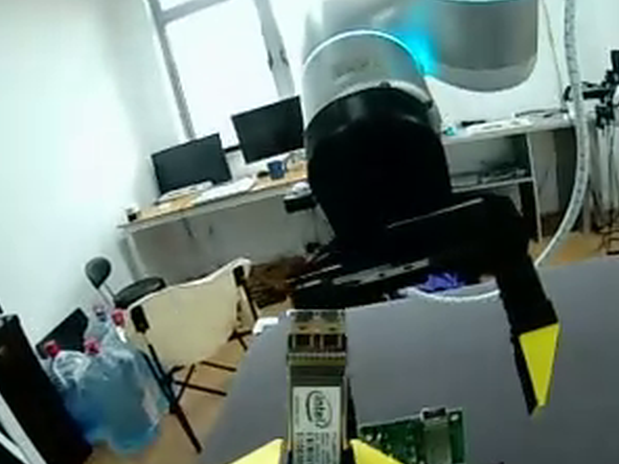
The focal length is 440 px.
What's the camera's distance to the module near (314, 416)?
0.11 m.

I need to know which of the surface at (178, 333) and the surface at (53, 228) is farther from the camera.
The surface at (53, 228).

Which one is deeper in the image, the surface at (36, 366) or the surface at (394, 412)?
The surface at (36, 366).

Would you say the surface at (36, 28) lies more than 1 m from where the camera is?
Yes.

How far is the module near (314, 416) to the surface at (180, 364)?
1.53 m.

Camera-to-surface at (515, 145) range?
2.60 m.

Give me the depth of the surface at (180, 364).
1.49 m.

